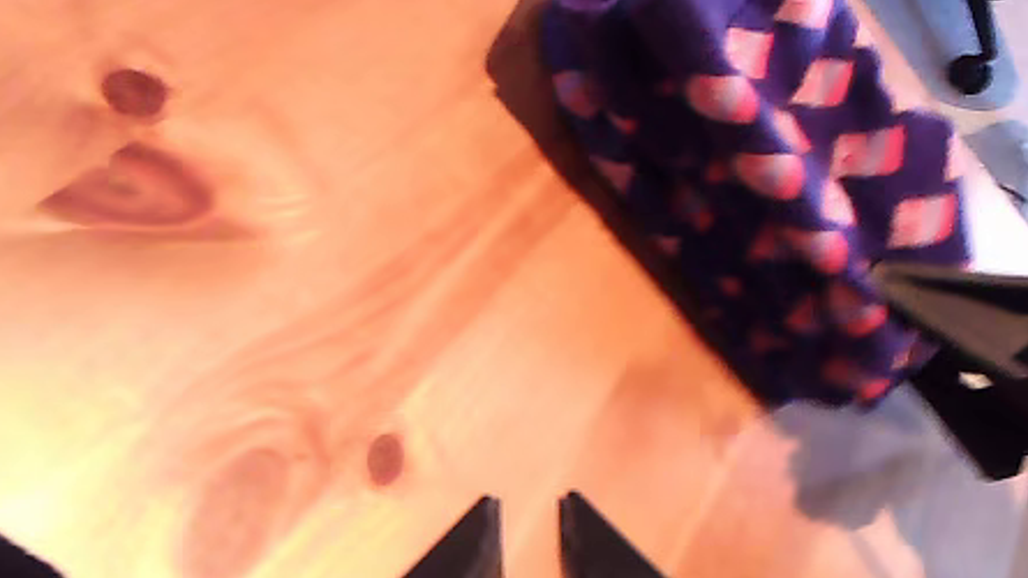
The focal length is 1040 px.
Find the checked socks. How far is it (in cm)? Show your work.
Location: (756, 149)
Edges: (645, 233), (880, 58)
Size in pixels = sqrt((880 - 645)**2 + (233 - 58)**2) = 293 px
True size ~ 9.0 cm
Distance = focal length * true size / size in pixels = 1040 * 9.0 / 293 = 31.9 cm
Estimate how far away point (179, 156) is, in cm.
25.9
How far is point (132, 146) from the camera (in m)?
0.253
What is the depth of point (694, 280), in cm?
34.5
